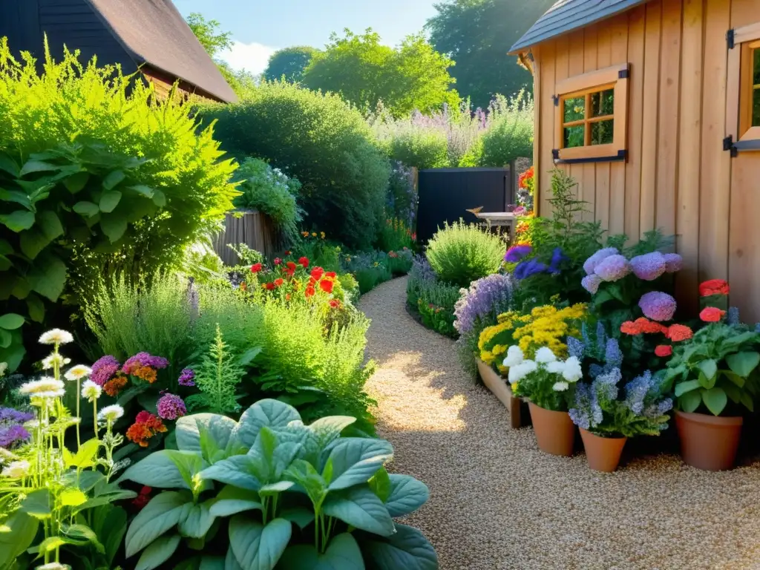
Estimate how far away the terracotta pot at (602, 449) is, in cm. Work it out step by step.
Endpoints: (578, 429), (626, 440)
Real size: about 26.5 cm
Size in the image = sqrt((626 - 578)^2 + (440 - 429)^2) = 49 px
Focal length: about 670 px
Distance = focal length * real size / size in the image = 670 * 26.5 / 49 = 362.3 cm
